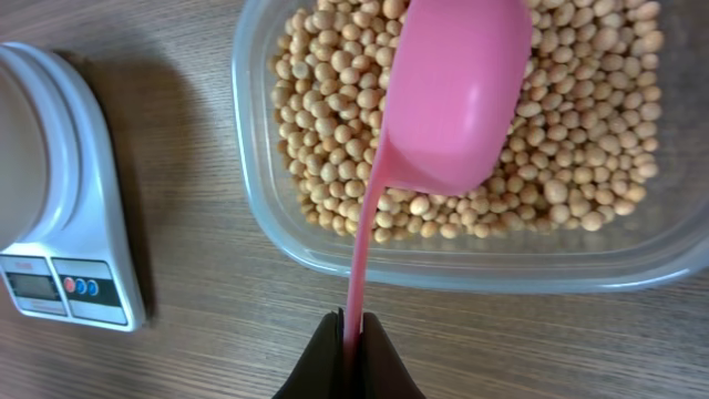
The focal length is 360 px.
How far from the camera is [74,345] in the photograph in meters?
0.328

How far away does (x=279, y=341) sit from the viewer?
242 mm

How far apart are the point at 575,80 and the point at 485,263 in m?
0.073

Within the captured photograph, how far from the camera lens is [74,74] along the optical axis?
24.9 centimetres

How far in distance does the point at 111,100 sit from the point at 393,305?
0.246m

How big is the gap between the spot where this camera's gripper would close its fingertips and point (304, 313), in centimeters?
14.4

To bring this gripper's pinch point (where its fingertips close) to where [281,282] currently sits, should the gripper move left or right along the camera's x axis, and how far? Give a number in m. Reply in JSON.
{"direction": "left", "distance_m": 0.044}

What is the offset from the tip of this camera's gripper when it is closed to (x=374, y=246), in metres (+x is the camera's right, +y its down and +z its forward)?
(0.010, -0.016, 0.044)

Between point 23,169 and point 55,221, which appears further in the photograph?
point 55,221

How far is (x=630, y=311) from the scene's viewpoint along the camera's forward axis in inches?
6.50

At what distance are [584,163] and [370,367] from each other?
113 millimetres

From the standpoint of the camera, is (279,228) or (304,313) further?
(304,313)

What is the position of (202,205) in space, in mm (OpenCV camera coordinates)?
(-102, 5, 246)

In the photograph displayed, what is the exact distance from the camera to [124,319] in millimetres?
271

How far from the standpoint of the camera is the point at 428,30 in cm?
10.3

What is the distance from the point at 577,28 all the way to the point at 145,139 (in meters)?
0.261

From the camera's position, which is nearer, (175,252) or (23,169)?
(23,169)

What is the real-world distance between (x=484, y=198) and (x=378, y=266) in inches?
1.83

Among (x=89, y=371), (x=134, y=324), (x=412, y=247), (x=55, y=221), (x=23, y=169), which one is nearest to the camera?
(x=412, y=247)

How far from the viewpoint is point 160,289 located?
0.275 meters

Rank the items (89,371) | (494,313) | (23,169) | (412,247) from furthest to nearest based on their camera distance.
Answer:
(89,371) → (23,169) → (494,313) → (412,247)

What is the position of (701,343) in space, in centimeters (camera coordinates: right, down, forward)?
(15.5, 6.4, 15.8)

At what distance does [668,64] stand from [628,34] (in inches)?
0.63

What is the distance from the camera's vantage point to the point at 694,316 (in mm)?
157

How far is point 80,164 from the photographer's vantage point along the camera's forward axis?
0.804ft

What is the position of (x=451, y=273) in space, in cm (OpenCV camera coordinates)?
(3.4, 2.5, 12.0)

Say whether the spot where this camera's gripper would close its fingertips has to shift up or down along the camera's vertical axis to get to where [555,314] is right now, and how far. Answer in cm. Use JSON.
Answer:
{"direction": "down", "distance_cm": 2.2}
